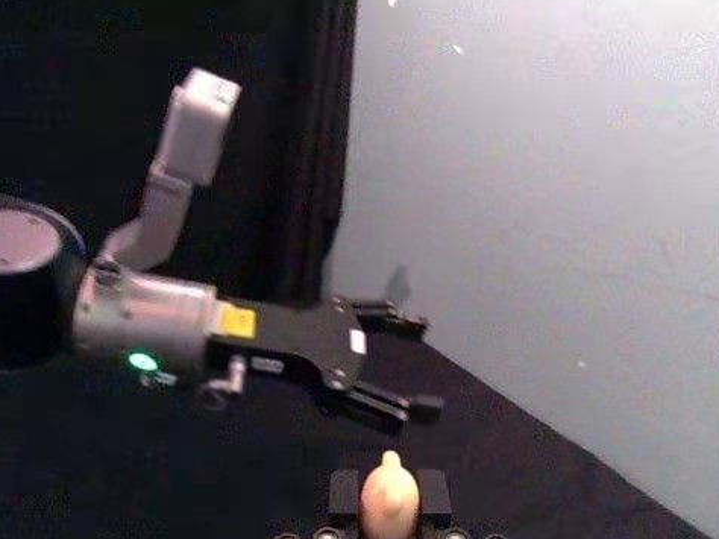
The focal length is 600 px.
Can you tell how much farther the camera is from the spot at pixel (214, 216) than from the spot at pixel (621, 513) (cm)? approx. 54.2 cm
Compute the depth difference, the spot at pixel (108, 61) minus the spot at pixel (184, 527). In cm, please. approx. 50.4 cm
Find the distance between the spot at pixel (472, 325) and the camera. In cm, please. approx. 72.1 cm
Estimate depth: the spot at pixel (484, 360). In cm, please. approx. 70.0 cm
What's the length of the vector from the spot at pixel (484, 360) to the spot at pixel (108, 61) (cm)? approx. 68.7 cm
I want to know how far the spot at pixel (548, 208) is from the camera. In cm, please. approx. 62.0 cm
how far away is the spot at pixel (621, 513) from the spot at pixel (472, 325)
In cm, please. approx. 29.4 cm
